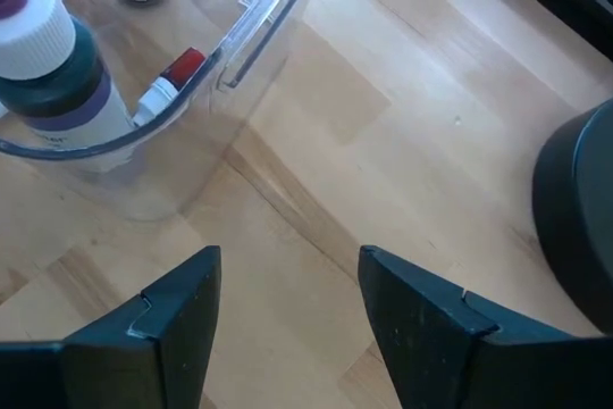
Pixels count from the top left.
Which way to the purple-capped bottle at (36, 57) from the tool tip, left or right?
Pretty sure it's left.
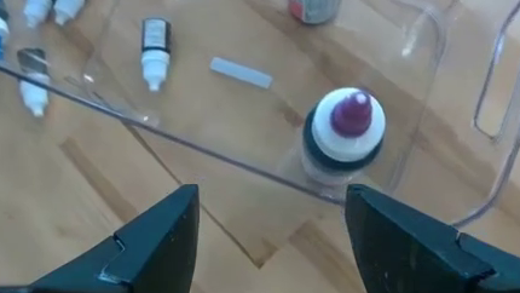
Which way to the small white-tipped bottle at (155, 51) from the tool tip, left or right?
Pretty sure it's left.
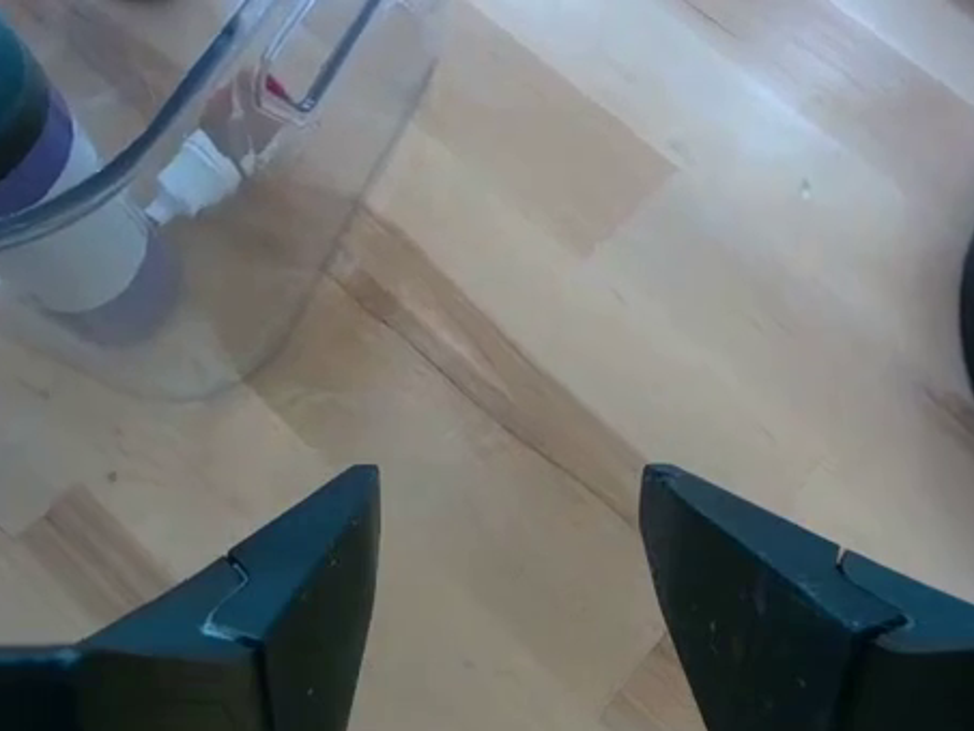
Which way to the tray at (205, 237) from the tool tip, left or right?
Pretty sure it's left.
